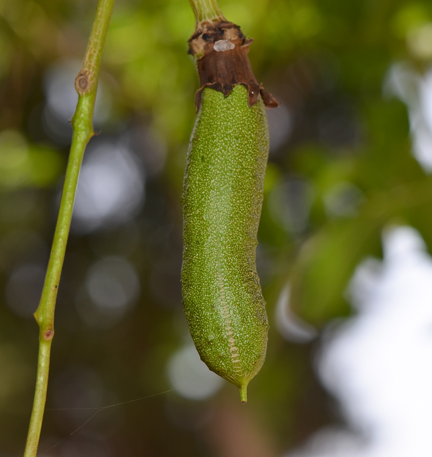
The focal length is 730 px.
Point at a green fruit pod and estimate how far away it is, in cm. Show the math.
Location: (224, 214)
Edges: (224, 22), (242, 399)
Size in the image = sqrt((242 - 224)**2 + (399 - 22)**2) = 377 px
True size ~ 11.9 cm
Distance from the camera = focal length * true size / size in the image = 730 * 11.9 / 377 = 23.0 cm
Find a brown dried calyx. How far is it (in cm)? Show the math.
Location: (225, 61)
Edges: (200, 27), (267, 107)
Size in the image = sqrt((267 - 200)**2 + (107 - 27)**2) = 104 px
True size ~ 3.5 cm
Distance from the camera = focal length * true size / size in the image = 730 * 3.5 / 104 = 24.6 cm
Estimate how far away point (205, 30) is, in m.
0.25
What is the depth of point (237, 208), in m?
0.23
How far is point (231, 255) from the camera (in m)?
0.23
